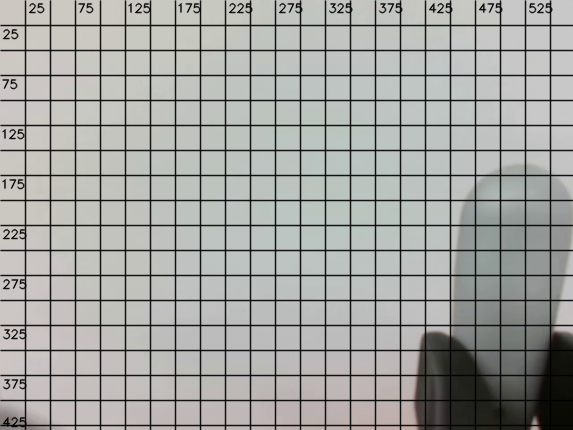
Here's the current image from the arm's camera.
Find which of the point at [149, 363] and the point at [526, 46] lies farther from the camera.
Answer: the point at [149, 363]
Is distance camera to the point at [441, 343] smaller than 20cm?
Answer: yes
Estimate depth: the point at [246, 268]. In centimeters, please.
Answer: 36.0cm
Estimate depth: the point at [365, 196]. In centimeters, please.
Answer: 30.9cm
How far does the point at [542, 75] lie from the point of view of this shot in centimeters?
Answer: 25.5cm
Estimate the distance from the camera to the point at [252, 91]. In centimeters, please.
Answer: 32.1cm
